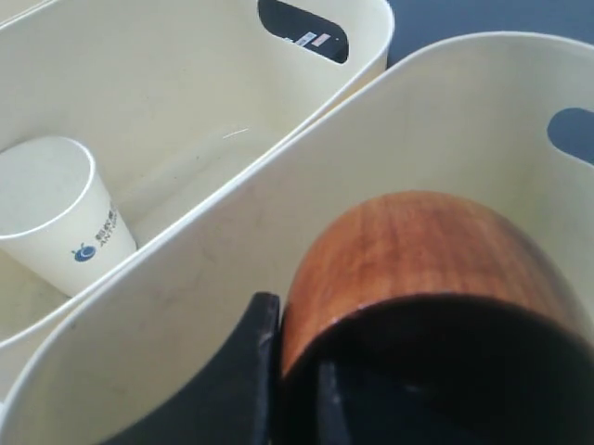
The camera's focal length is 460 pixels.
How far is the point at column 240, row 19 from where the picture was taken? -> It's 30.5 centimeters away.
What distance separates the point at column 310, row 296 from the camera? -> The point at column 310, row 296 sits about 9.5 centimeters away.
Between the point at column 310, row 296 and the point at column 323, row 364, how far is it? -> It comes to 1.6 centimeters.
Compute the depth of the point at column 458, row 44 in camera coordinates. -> Roughly 21.0 centimeters from the viewpoint.
